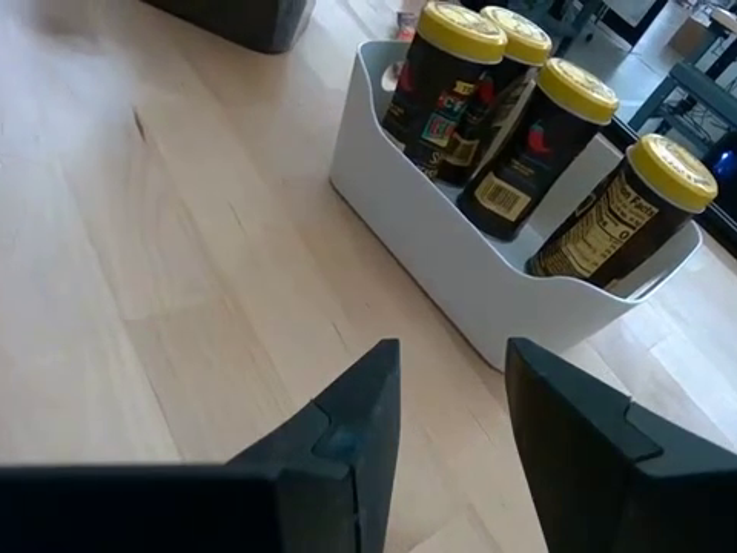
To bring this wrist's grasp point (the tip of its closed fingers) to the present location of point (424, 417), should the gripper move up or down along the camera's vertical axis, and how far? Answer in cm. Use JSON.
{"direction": "down", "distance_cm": 4.7}

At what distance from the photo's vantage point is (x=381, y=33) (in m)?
0.501

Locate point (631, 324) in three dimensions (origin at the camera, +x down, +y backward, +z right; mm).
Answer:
(33, -330, 182)

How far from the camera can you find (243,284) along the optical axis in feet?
0.805

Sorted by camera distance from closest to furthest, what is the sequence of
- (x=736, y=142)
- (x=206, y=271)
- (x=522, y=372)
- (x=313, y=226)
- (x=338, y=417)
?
(x=338, y=417) < (x=522, y=372) < (x=206, y=271) < (x=313, y=226) < (x=736, y=142)

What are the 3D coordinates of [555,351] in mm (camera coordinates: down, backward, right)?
(37, -241, 93)

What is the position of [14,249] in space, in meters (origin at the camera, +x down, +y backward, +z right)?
(-0.011, -0.219, -0.146)

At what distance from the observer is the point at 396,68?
0.296 meters

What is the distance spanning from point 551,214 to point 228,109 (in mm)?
229

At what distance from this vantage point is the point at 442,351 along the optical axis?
10.21 inches

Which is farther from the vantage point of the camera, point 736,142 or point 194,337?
point 736,142

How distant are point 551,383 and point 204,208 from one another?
0.746 ft

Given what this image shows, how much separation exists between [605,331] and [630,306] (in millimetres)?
123

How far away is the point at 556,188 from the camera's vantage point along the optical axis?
0.332 metres

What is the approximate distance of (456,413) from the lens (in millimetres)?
237

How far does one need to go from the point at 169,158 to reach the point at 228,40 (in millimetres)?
154

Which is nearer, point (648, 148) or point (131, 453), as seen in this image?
point (131, 453)

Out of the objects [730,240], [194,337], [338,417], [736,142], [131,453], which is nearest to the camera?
[338,417]

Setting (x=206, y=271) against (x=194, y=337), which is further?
(x=206, y=271)

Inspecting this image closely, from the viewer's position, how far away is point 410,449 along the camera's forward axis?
0.714 feet

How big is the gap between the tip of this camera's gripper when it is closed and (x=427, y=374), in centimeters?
14.3

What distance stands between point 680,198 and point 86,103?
12.61 inches

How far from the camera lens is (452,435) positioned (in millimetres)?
229

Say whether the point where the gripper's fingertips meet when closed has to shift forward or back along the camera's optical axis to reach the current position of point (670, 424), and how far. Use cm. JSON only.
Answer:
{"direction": "back", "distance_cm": 4.4}

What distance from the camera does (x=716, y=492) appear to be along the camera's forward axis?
4.5 centimetres

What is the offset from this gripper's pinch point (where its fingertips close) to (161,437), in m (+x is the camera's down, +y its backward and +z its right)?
(0.040, -0.082, -0.096)

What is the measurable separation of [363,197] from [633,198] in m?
0.146
